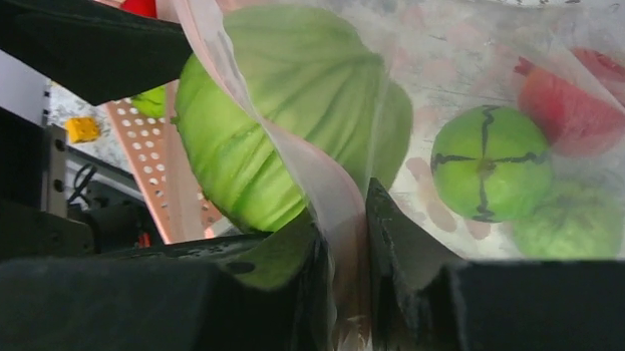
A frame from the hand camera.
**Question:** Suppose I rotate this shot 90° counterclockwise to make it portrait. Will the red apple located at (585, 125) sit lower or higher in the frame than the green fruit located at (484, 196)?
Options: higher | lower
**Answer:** higher

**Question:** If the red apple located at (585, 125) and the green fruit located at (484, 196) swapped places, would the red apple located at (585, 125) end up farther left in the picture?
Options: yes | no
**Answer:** yes

